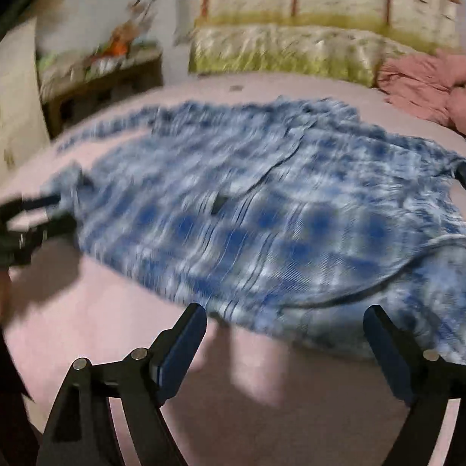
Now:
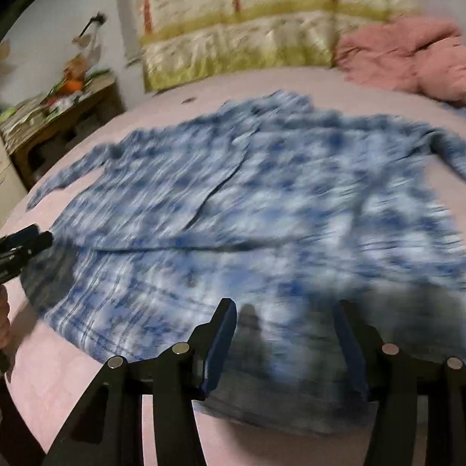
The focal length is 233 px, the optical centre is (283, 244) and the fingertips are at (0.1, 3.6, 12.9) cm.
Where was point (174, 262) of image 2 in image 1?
[240, 213]
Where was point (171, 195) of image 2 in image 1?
[231, 161]
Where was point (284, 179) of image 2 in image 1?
[338, 170]
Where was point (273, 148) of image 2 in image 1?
[325, 145]
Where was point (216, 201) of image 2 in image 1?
[279, 173]
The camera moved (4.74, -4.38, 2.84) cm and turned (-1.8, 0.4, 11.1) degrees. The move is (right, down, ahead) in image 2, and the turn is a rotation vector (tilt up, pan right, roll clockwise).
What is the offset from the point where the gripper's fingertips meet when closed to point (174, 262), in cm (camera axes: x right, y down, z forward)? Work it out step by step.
Same point in image 1: (240, 213)
Lens distortion: too large to triangulate
Depth by eye ≈ 18.5 cm
Right of the camera ≈ -9.5 cm
Down from the camera ≈ 1.6 cm
From the fingertips = (right, down, depth) − fingertips = (-9.5, 1.6, 18.5) − (0.1, 3.6, 12.9) = (-9.6, -2.0, 5.6) cm
If I closed now, would that point be between the fingertips? no
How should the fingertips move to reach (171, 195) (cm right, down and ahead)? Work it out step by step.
Same point in image 1: (231, 161)
Lens distortion: too large to triangulate
Depth by eye ≈ 26.3 cm
Right of the camera ≈ -14.0 cm
Down from the camera ≈ -6.1 cm
From the fingertips = (right, down, depth) − fingertips = (-14.0, -6.1, 26.3) − (0.1, 3.6, 12.9) = (-14.1, -9.7, 13.4) cm
If I closed now, would that point be between the fingertips? no
